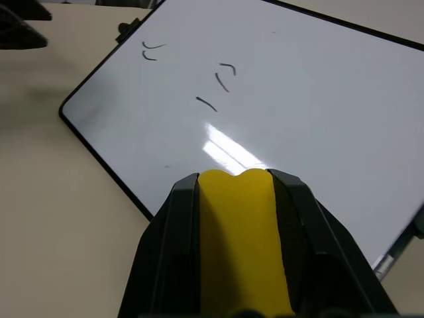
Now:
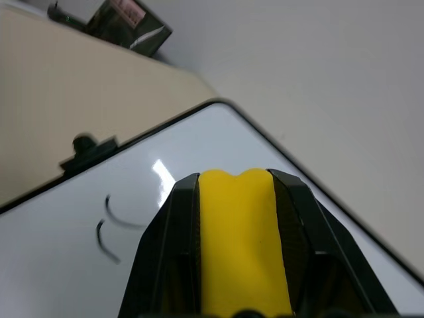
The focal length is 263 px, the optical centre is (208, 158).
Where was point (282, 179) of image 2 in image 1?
on the gripper
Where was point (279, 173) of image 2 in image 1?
on the gripper
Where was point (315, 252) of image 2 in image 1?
on the gripper
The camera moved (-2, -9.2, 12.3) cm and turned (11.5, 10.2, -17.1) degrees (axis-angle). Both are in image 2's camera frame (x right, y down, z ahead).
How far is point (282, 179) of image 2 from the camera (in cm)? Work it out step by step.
Match in image 1: it moves with the camera, so can't triangulate
Estimated depth ≈ 9.1 cm
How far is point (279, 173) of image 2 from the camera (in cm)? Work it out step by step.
Match in image 1: it moves with the camera, so can't triangulate
Estimated depth ≈ 9.8 cm
